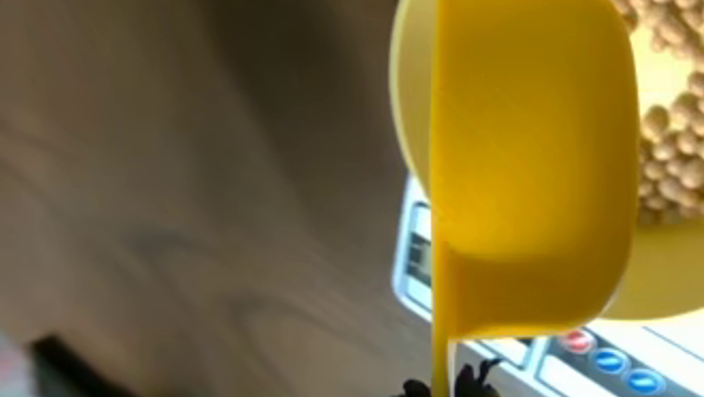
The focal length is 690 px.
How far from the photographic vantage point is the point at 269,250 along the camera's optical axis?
0.403m

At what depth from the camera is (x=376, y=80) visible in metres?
0.315

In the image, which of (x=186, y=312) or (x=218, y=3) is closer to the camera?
(x=218, y=3)

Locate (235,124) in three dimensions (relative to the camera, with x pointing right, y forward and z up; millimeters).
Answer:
(-63, 389, 41)

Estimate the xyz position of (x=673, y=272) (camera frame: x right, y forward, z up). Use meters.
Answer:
(0.087, 0.181, -0.020)

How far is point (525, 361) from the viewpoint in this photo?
28.7cm

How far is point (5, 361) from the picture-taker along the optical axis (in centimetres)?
108.5

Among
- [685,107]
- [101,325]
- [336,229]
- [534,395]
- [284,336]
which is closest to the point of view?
[685,107]

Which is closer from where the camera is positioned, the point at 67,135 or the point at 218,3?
the point at 218,3

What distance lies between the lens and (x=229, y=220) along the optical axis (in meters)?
0.419

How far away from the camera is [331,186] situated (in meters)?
0.354

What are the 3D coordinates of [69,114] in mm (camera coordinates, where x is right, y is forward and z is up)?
(-195, 502, 59)

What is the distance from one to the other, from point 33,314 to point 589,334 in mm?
550

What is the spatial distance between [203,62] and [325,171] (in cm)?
9.9

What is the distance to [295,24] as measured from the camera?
1.108 feet

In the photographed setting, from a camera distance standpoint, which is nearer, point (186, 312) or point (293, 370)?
point (293, 370)

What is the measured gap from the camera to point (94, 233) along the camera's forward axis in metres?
0.533

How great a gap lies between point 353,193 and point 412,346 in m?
0.084

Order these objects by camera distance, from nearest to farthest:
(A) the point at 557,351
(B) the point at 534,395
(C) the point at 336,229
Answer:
(A) the point at 557,351
(B) the point at 534,395
(C) the point at 336,229

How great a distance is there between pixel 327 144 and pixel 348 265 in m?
0.065

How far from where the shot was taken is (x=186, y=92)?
16.10 inches

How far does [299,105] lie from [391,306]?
0.111 meters

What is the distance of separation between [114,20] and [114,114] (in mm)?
63
